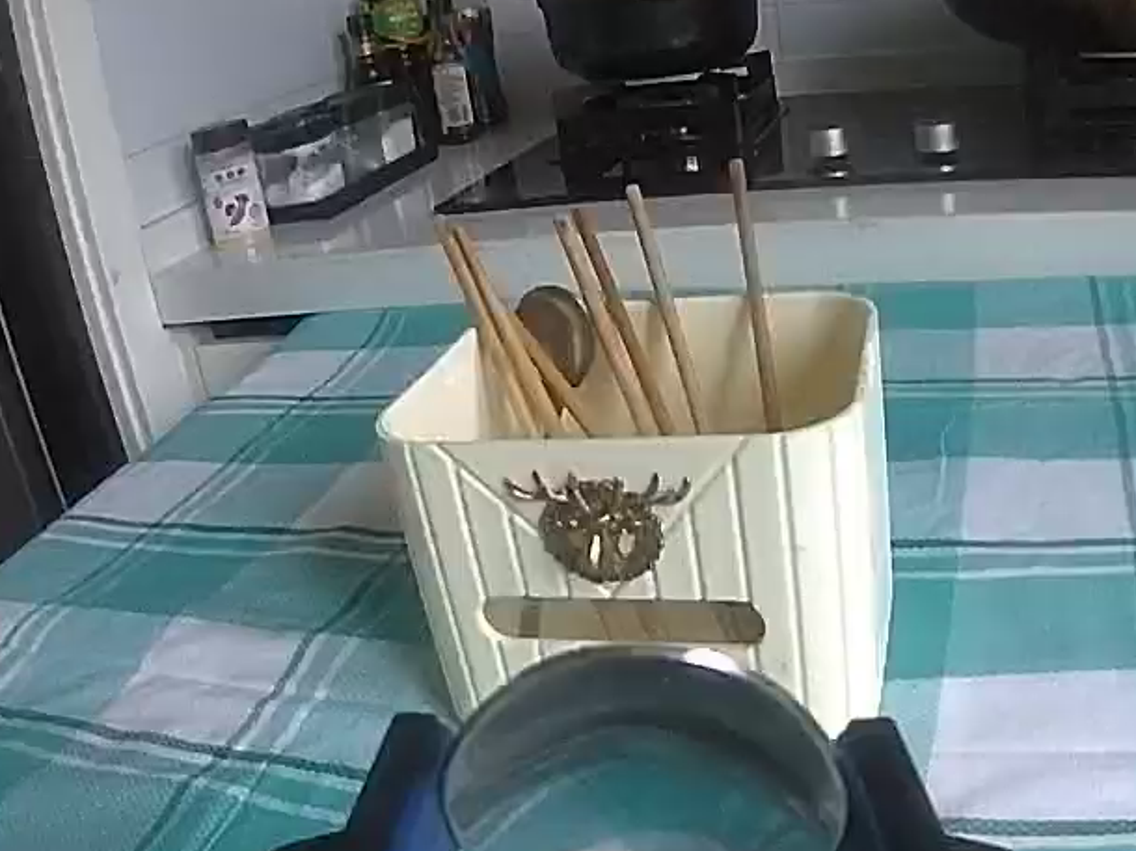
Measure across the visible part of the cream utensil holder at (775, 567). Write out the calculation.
Physical span ≈ 16.0 cm
Opposite edges: (404, 531), (885, 507)
Span in pixels = sqrt((885 - 404)^2 + (531 - 507)^2) = 482 px
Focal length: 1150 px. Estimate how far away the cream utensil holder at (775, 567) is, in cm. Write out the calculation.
Distance from the camera = focal length * physical span / span in pixels = 1150 * 16.0 / 482 = 38.2 cm
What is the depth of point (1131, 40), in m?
0.85
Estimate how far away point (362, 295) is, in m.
0.91
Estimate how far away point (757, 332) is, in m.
0.44
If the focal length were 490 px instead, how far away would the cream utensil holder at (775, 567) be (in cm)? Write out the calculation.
Distance from the camera = focal length * physical span / span in pixels = 490 * 16.0 / 482 = 16.3 cm
